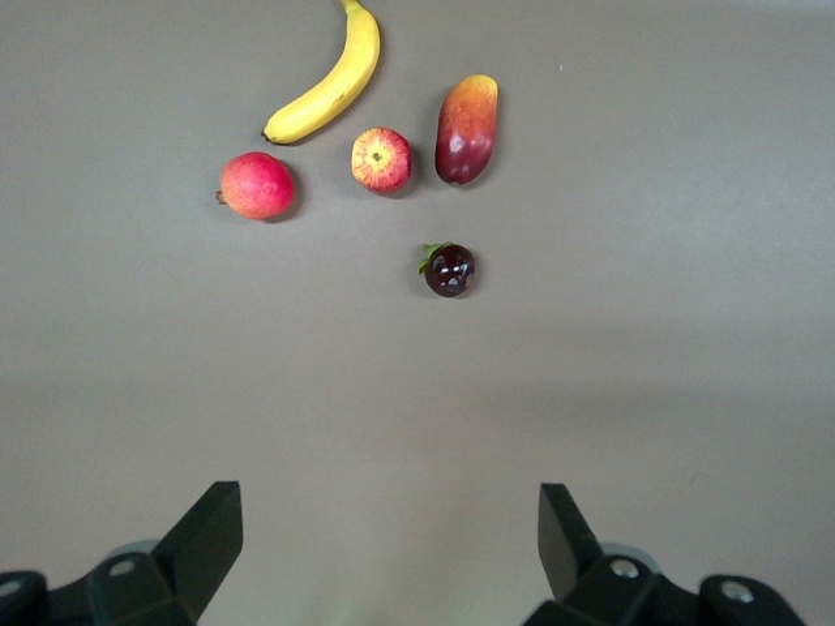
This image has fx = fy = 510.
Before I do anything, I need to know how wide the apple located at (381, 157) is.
approximately 0.063 metres
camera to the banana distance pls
approximately 0.561 metres
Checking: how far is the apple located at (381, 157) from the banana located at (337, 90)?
approximately 0.097 metres
